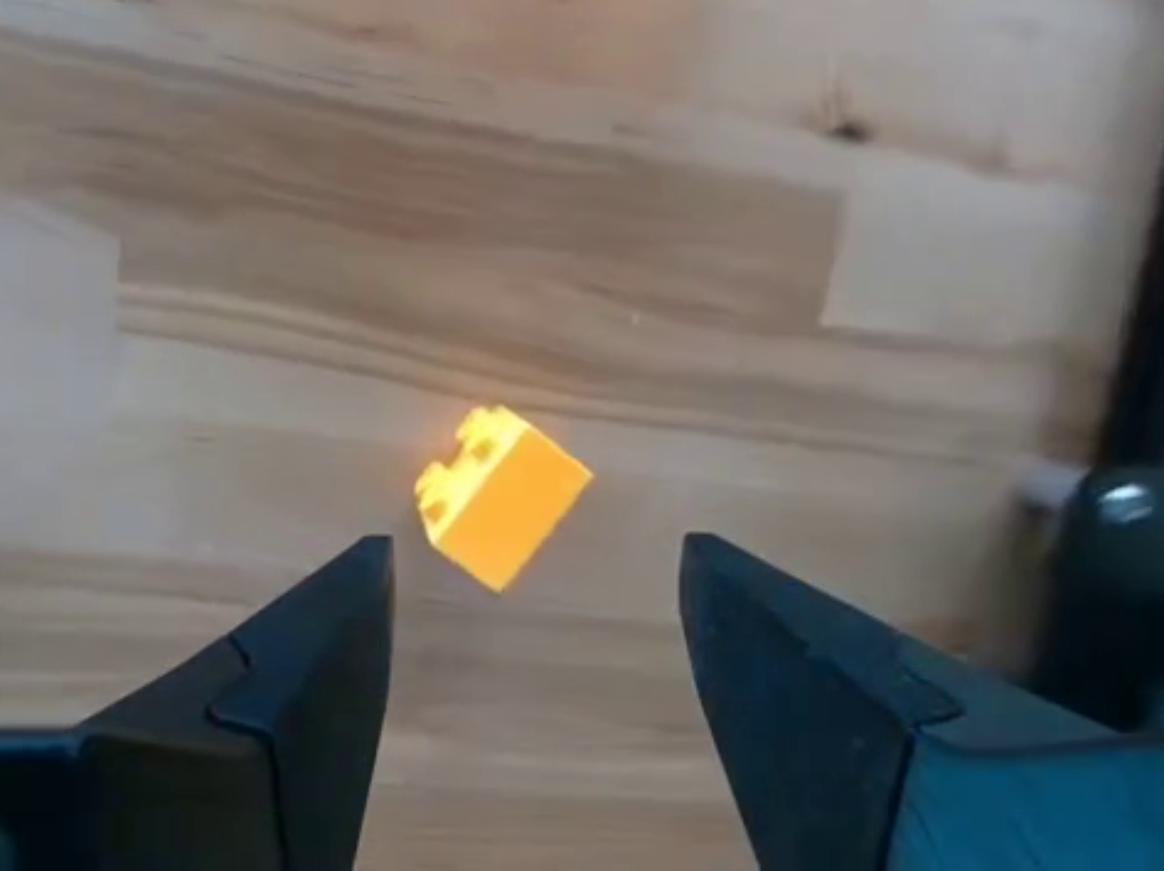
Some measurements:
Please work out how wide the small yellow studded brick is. 1.3 in
